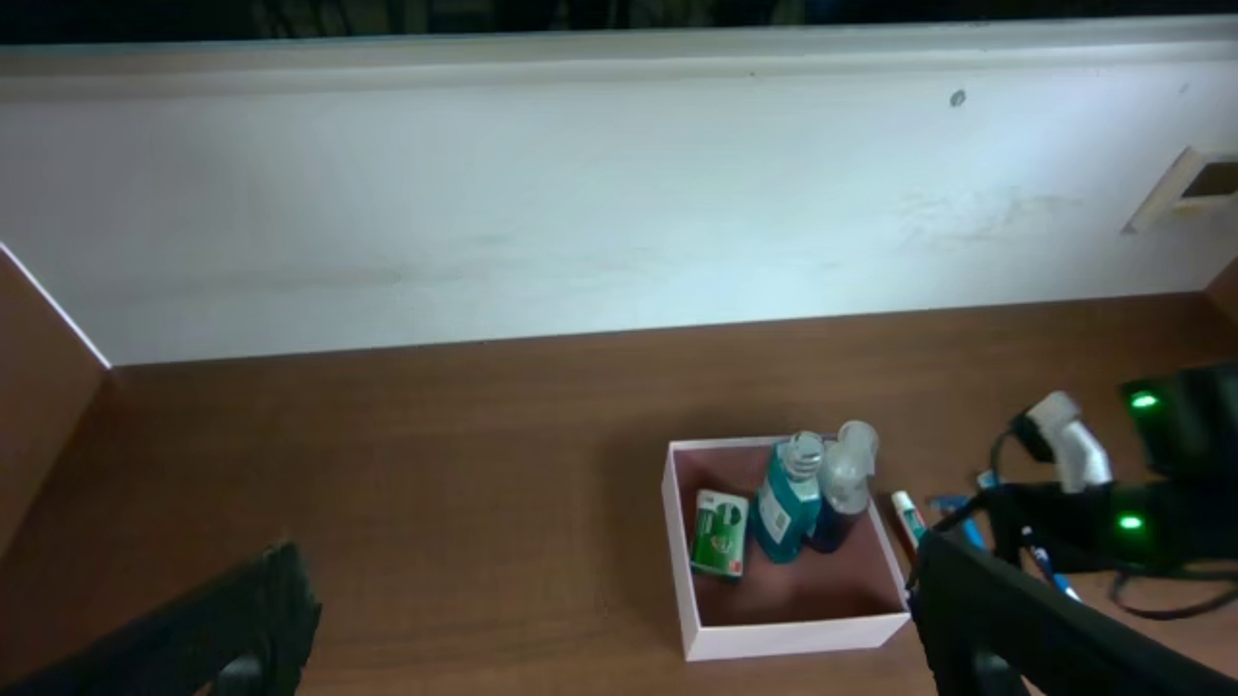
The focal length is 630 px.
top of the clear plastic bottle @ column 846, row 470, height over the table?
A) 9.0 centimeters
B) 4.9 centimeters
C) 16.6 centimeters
C
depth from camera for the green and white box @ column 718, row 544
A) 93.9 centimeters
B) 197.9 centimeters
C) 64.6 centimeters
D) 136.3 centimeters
C
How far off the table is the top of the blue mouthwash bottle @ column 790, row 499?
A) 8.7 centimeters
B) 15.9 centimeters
B
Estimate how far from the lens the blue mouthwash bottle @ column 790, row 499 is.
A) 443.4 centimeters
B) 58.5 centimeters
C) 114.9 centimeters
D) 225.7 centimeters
B
